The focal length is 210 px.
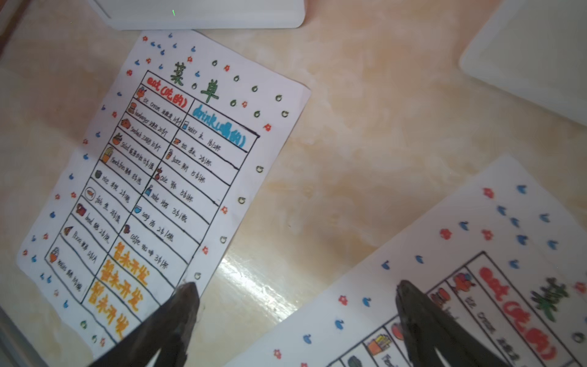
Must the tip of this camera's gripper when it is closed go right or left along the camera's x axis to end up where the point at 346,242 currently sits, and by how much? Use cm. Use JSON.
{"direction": "right", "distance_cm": 4.0}

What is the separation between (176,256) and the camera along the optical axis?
0.187m

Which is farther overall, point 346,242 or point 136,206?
point 136,206

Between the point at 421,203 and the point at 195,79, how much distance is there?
0.230 meters

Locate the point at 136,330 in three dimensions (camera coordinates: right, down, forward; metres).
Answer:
(-0.053, 0.047, 0.068)

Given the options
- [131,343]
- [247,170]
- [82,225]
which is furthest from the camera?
[82,225]

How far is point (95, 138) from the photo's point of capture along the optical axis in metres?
0.224

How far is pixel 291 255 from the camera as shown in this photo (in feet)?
0.548

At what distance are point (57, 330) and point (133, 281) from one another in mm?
97

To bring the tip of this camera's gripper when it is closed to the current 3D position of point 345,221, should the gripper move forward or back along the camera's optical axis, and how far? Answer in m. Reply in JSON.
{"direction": "forward", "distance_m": 0.067}

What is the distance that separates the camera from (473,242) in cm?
14.3

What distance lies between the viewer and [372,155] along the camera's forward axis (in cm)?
16.4

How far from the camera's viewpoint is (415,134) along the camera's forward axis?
0.160 meters

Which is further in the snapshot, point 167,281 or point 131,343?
point 167,281

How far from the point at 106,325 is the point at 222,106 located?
22.2 cm

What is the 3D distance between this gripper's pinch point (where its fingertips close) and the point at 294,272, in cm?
7.3

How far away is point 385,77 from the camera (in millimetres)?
169

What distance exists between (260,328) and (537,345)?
0.608ft

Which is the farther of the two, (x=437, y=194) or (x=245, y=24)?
(x=245, y=24)

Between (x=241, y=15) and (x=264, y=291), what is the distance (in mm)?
229

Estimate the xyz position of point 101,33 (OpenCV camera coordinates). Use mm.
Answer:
(-230, -158, 242)

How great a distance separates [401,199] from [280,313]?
12.6 cm

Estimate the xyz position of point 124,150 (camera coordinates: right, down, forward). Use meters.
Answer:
(-0.179, -0.025, 0.214)

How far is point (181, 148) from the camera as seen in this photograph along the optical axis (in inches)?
7.91

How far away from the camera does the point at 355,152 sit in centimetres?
16.7

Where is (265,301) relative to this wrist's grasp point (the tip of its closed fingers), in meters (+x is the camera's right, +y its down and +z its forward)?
(-0.025, 0.043, 0.071)

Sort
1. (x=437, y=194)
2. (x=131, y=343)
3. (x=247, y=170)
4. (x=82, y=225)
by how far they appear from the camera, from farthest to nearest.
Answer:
(x=82, y=225) > (x=247, y=170) > (x=437, y=194) > (x=131, y=343)
